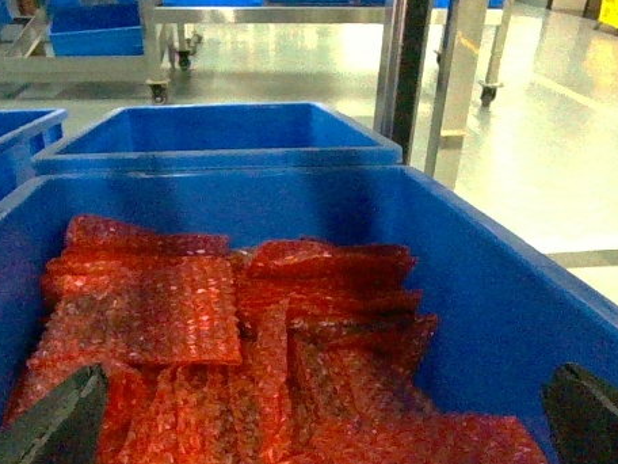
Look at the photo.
Operator: At which pixel can you see a steel post, and how far away, in mm?
Robot: 412,42, 767 mm
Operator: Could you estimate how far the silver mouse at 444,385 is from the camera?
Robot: I can't answer that: there isn't a silver mouse in the photo.
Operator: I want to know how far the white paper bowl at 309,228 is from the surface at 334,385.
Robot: No white paper bowl in view, so I can't say.
